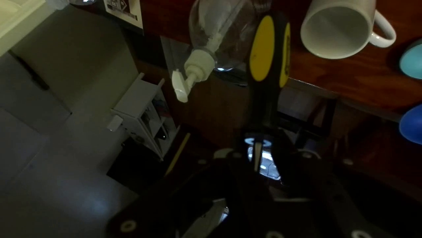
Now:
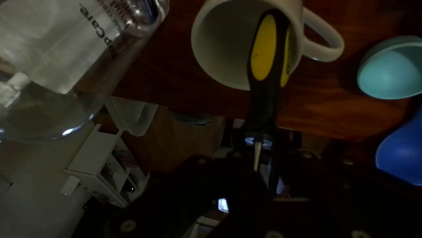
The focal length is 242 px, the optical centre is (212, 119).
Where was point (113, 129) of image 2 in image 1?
[155, 79]
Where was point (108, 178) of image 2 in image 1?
[146, 124]
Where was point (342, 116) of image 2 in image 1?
[381, 88]
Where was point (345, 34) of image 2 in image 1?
[398, 29]
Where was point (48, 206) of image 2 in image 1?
[96, 137]
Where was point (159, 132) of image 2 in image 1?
[196, 88]
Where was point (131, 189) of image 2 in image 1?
[163, 137]
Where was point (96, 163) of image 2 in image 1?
[138, 108]
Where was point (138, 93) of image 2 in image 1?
hidden
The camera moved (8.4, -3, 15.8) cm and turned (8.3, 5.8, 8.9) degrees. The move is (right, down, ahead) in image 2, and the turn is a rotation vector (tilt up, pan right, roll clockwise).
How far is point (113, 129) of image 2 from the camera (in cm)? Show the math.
Match in image 1: (155, 79)
Lens distortion: small
Without the rotation = (155, 79) rotated by (-8.3, -5.8, -8.9) degrees = (126, 125)
Parallax in x = 126 - 113 = 13 px
Pixels from centre = 126 - 212 = -86 px
Depth = (focal length · move right - pixels from centre · move ahead) / parallax = (242 · 8.4 - (-86) · 15.8) / 13 = (2032.8 - (-1358.8)) / 13 = 3391.6 / 13 = 260.9 cm
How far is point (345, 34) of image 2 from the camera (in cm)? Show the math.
Match in image 1: (398, 29)
Lens distortion: small
Without the rotation = (398, 29) rotated by (-8.3, -5.8, -8.9) degrees = (343, 49)
Parallax in y = 49 - 34 = 15 px
Pixels from centre = 49 - 119 = -70 px
Depth = (focal length · move down - pixels from centre · move ahead) / parallax = (242 · (-3) - (-70) · 15.8) / 15 = (-726 - (-1106)) / 15 = 380 / 15 = 25.3 cm
